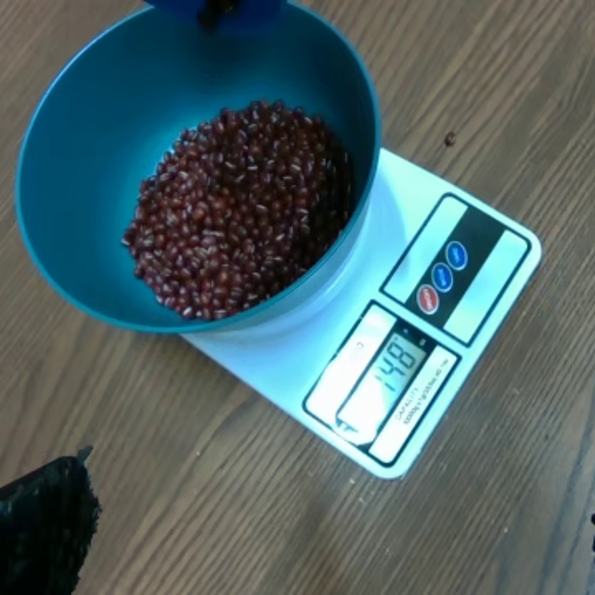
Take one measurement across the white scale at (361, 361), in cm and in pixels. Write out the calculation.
Real size ≈ 15.1 cm
Opposite edges: (289, 415), (451, 186)
Apparent size = √((451 - 289)² + (415 - 186)²) = 281 px
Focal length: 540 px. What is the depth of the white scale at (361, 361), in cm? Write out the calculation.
Depth = focal length × real size / apparent size = 540 × 15.1 / 281 = 29.0 cm
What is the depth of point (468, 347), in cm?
27.6
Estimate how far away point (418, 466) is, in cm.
27.7
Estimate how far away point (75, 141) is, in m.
0.267
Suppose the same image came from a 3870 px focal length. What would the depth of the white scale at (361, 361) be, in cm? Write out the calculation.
Depth = focal length × real size / apparent size = 3870 × 15.1 / 281 = 208.0 cm
